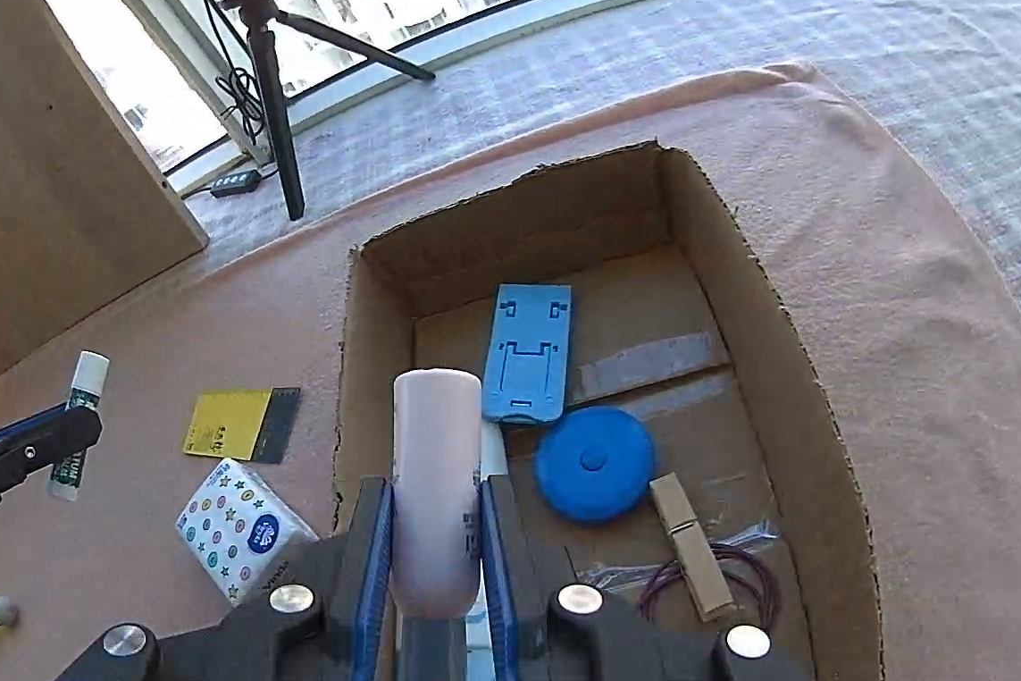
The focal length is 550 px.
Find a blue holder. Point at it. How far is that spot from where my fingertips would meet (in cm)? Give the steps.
Where the fingertips would meet: pixel (438, 503), depth ~ 12.9 cm
Blue holder: pixel (523, 386), depth ~ 24.0 cm
Ahead = object depth - fingertip depth = 24.0 - 12.9 = 11.1 cm
Right of the fingertips ~ 3.8 cm
Down from the fingertips ~ -2.1 cm
Total distance = sqrt(ahead**2 + right**2 + down**2) = sqrt(11.1**2 + 3.8**2 + (-2.1)**2) = 11.9 cm
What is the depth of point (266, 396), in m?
0.34
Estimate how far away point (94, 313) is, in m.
0.54
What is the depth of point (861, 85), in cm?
27.4
